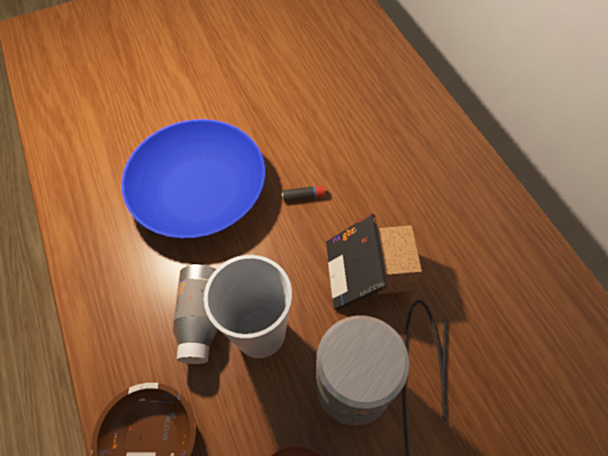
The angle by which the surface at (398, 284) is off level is 90 deg.
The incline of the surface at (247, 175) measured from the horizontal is 36 deg.
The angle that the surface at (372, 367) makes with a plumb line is 90 deg.
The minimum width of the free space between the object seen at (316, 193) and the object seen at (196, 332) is 11.9 centimetres.
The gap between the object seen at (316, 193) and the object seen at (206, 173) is 2.8 centimetres.
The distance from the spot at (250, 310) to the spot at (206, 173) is 19.1 centimetres.
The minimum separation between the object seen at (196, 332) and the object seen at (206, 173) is 3.6 centimetres.
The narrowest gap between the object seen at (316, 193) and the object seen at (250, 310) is 13.2 centimetres.
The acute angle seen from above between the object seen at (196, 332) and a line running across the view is 89 deg.
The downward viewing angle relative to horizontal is 61 deg.
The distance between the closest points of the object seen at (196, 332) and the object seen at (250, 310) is 1.3 centimetres.
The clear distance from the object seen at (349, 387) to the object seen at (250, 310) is 3.5 centimetres.
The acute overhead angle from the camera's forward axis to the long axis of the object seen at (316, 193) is 84 deg.
